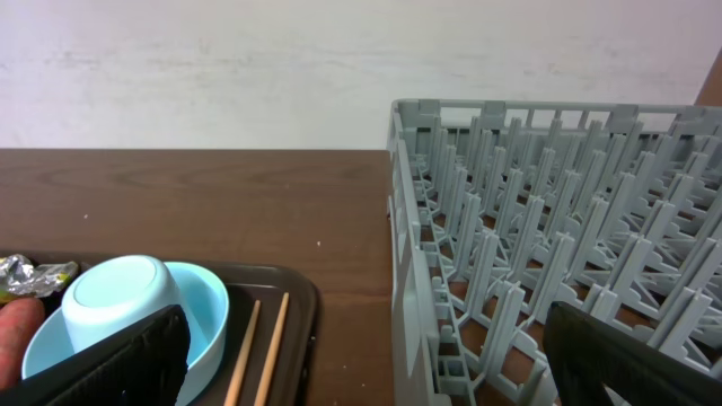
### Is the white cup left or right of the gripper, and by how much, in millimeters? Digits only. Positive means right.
-138

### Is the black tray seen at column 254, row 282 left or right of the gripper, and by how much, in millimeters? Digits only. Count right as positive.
-97

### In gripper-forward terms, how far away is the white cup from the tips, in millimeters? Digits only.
100

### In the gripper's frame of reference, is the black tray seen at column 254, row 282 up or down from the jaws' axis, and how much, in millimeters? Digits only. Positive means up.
-139

